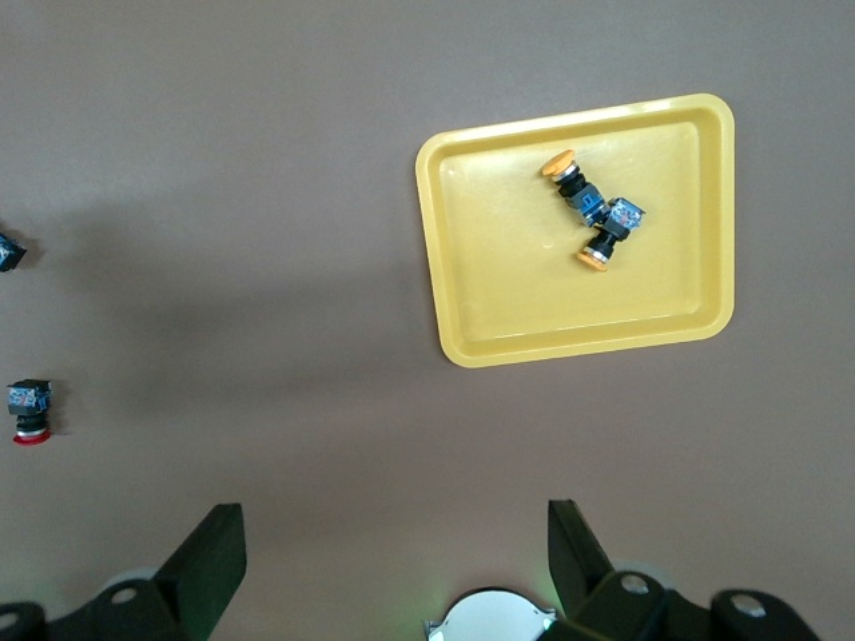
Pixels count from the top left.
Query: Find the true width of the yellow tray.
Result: 33.6 cm
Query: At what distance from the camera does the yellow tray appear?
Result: 61.0 cm
